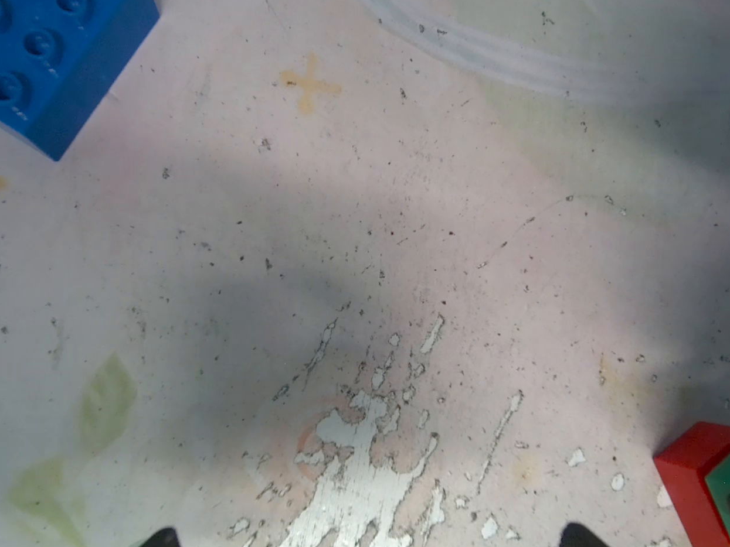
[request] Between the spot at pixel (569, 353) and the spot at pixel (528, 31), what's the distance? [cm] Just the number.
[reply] 13.8
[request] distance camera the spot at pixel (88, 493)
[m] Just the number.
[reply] 0.129
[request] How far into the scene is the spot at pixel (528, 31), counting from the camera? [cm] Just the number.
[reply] 18.9
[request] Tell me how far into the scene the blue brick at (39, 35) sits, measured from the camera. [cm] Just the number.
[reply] 12.8
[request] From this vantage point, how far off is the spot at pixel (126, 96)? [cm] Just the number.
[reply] 15.1
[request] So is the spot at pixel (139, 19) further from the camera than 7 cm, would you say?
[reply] yes
